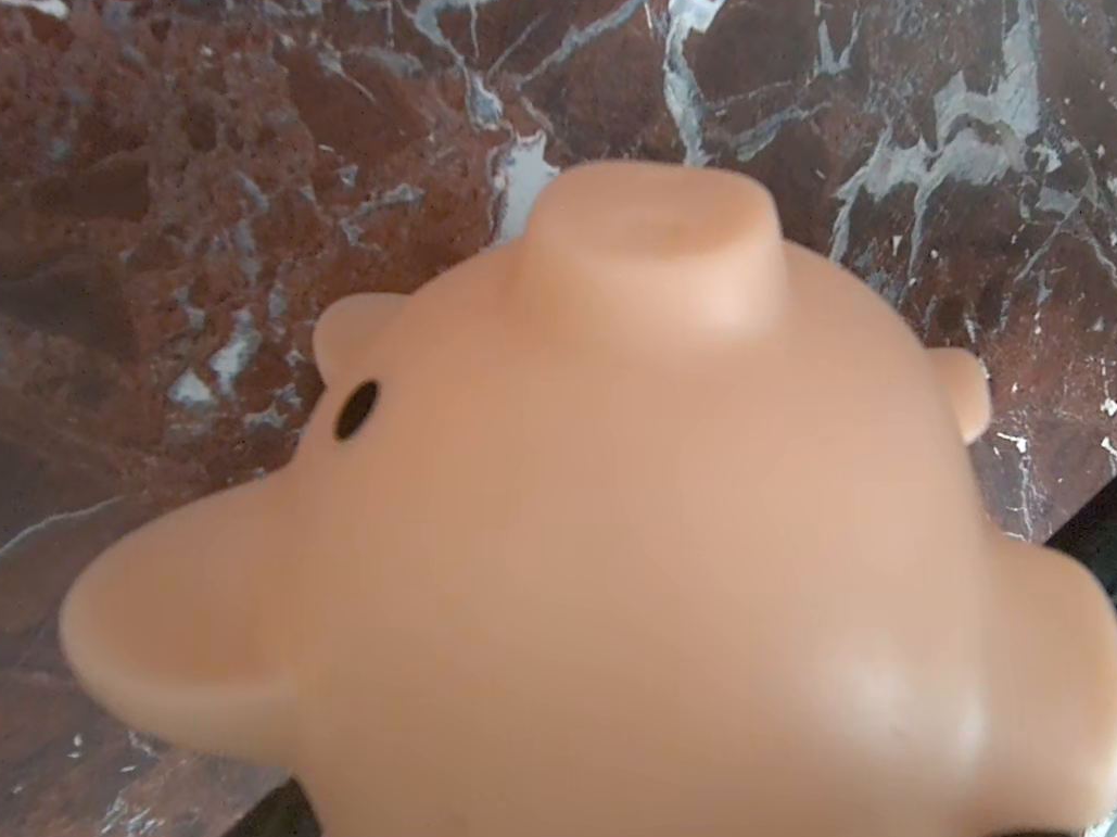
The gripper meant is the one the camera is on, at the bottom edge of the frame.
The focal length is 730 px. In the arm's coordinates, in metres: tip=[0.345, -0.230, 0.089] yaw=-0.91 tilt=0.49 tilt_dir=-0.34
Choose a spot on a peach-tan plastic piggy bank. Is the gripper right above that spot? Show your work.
Peach-tan plastic piggy bank: pixel (634, 634)
Going straight down, the gripper lands at: (640, 820)
Gap right in the image ≈ -0.010 m
Gap up in the image ≈ 0.037 m
Image right, in the arm's axes = (cos(yaw), sin(yaw)) = (cos(-0.91), sin(-0.91)) = (0.614, -0.790)
Image up, in the arm's axes = (-sin(yaw), cos(yaw)) = (0.790, 0.614)
Move = gap right * image right + gap up * image up = -0.010 * (0.614, -0.790) + 0.037 * (0.790, 0.614) = (0.023, 0.031) m
New position = tip + move = (0.345, -0.230) + (0.023, 0.031) = (0.368, -0.199) m
Distance to move = sqrt(0.023^2 + 0.031^2) = 0.039 m
Lined up (within 0.02 m)? 0.039 >= 0.02, so no
